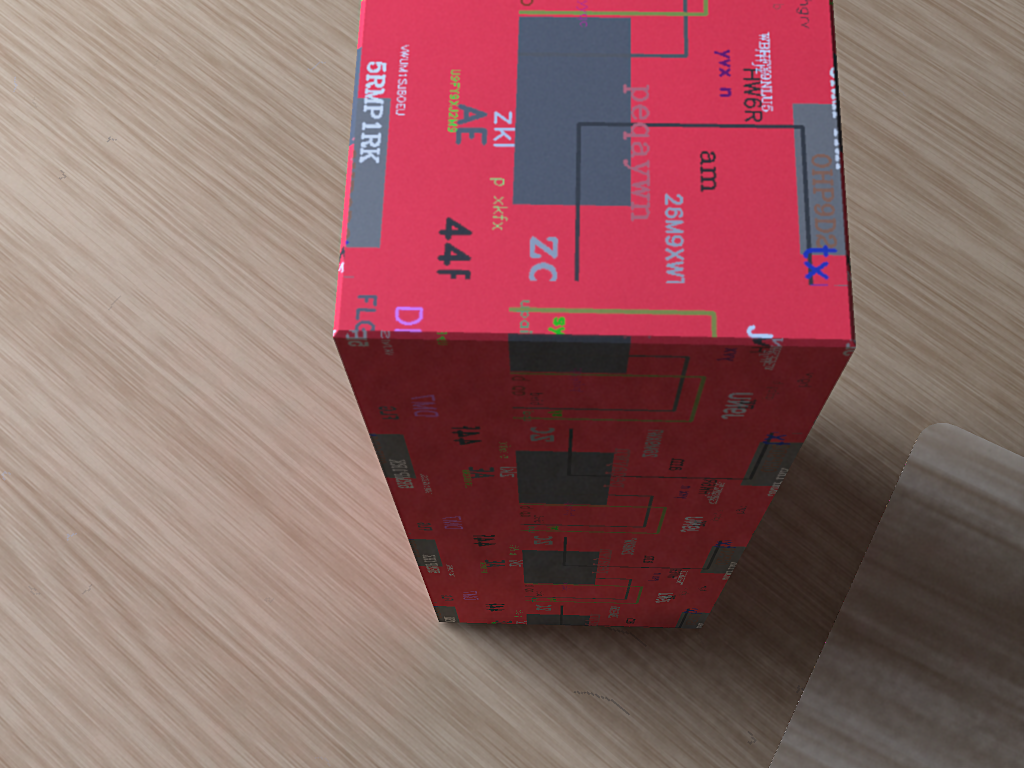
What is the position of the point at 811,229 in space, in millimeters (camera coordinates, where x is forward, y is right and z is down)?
(187, 41, -21)

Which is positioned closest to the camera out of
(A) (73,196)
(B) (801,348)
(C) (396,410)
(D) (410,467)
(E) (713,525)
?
(B) (801,348)

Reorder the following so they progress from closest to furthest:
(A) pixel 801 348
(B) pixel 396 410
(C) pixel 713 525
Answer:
(A) pixel 801 348 → (B) pixel 396 410 → (C) pixel 713 525

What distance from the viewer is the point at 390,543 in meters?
0.375

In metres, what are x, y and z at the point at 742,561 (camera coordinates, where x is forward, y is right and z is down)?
(0.370, 0.063, 0.049)

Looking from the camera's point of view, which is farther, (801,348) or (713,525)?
(713,525)

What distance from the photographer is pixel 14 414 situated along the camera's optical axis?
391 millimetres

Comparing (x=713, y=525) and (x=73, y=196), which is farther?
(x=73, y=196)

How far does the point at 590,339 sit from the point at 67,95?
30.3cm

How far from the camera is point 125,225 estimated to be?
41.3 centimetres

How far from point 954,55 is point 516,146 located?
28.2 cm

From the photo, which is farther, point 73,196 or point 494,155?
point 73,196

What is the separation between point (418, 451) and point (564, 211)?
2.29 inches

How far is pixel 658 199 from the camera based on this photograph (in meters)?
0.189

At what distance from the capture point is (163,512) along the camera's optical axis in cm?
37.9

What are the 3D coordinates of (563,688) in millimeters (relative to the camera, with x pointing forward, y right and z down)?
(359, 14, 81)

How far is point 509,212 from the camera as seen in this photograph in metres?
0.189

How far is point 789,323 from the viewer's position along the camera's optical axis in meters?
0.182

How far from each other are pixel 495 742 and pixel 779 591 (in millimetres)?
86

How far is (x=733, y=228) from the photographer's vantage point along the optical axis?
0.187m

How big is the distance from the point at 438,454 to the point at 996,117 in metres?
0.267

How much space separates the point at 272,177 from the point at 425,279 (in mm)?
245

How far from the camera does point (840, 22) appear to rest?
43.3cm
